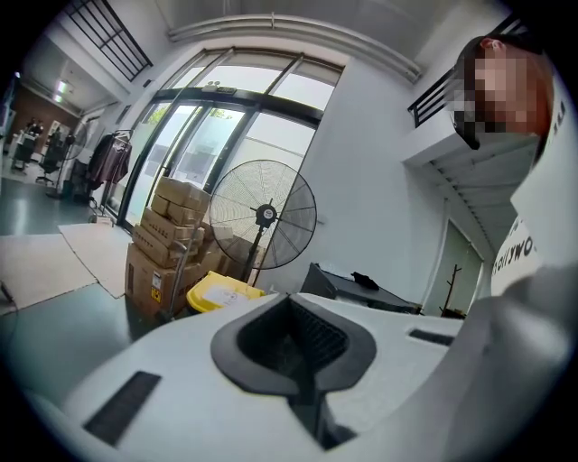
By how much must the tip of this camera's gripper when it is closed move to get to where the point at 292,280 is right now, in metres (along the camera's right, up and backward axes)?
(0.025, -0.434, -1.145)

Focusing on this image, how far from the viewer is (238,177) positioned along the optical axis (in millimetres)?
859

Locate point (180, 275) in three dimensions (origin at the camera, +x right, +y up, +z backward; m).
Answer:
(-0.630, -0.270, -0.646)

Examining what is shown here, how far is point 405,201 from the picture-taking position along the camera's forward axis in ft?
4.448

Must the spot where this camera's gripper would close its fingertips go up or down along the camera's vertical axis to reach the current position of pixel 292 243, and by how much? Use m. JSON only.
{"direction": "down", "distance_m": 0.051}

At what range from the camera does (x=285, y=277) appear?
4.112ft

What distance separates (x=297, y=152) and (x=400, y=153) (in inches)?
54.58

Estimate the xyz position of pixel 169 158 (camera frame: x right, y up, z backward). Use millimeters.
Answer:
(-1723, 1030, -1456)

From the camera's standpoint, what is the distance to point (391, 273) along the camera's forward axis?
1.336 metres

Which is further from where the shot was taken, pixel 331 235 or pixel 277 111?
pixel 277 111

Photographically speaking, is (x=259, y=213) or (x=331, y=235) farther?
(x=331, y=235)

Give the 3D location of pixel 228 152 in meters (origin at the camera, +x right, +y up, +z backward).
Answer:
(-0.768, 0.986, -1.535)

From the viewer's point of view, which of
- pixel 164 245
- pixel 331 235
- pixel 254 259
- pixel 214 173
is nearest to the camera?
pixel 164 245

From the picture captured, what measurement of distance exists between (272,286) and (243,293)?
45.8 centimetres

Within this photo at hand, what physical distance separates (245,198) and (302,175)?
66.5 cm

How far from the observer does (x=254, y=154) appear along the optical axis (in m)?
1.594

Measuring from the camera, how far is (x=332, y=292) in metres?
0.535

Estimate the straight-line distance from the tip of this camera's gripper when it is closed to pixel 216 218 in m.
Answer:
0.896

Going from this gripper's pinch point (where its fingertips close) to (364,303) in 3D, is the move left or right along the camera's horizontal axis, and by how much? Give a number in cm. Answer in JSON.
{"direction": "right", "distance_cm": 33.8}

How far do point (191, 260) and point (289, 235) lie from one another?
2.655 feet

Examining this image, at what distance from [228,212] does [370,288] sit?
3.543ft

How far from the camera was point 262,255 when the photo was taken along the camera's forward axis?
1.071m

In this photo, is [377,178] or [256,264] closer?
[256,264]

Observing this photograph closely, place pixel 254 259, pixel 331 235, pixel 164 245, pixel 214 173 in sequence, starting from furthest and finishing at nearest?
pixel 214 173 > pixel 331 235 > pixel 254 259 > pixel 164 245

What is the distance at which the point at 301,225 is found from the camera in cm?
103.4

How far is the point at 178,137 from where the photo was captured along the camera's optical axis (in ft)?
4.809

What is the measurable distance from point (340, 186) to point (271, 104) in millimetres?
1579
